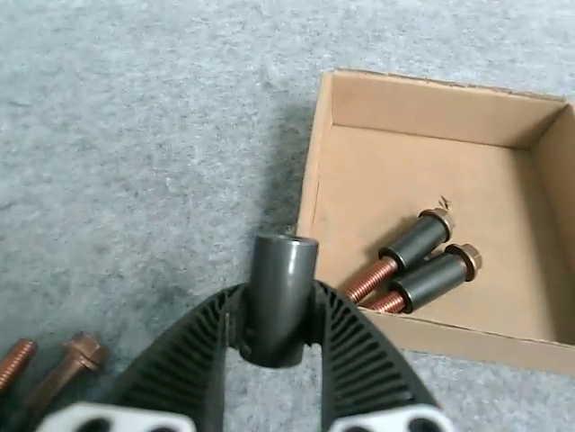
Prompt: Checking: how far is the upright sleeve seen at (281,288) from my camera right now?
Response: 102 mm

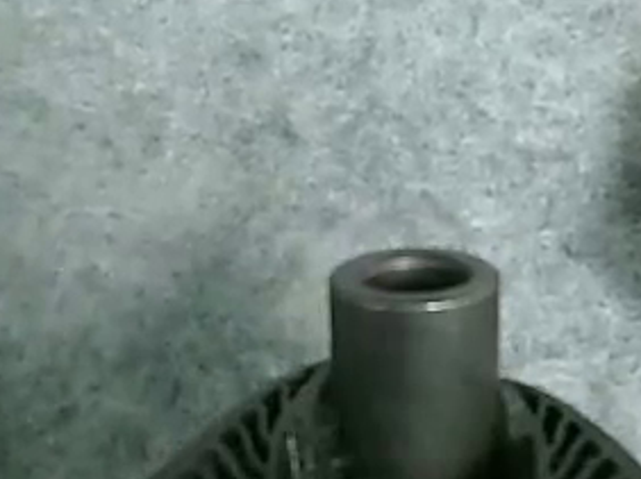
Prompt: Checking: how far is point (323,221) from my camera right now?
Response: 181 mm

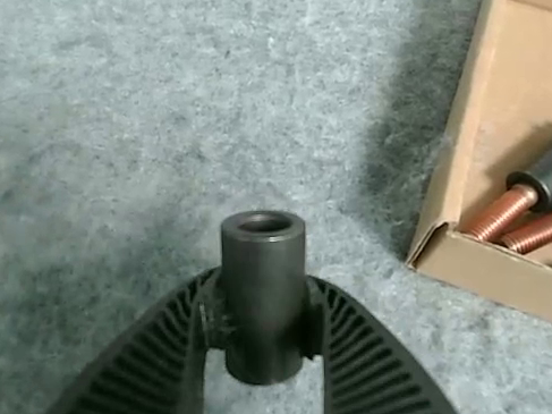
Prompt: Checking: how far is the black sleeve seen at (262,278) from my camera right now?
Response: 107 mm

